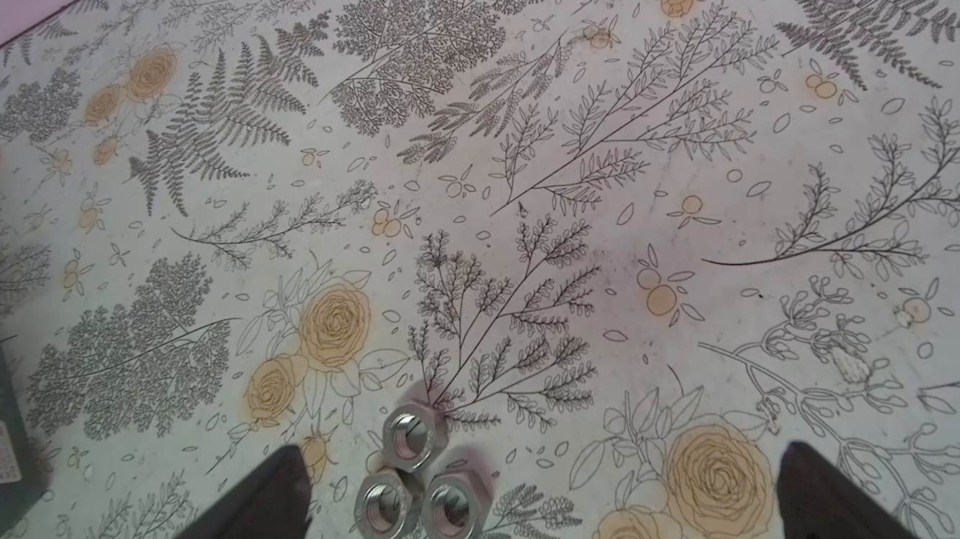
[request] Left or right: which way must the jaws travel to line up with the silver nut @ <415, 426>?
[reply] left
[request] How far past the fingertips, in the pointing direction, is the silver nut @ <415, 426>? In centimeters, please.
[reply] 8.4 cm
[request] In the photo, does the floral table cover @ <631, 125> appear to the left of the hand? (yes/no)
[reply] no
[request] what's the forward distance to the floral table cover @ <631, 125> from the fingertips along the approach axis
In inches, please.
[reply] 6.6 in
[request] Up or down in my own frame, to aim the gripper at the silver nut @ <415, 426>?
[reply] down
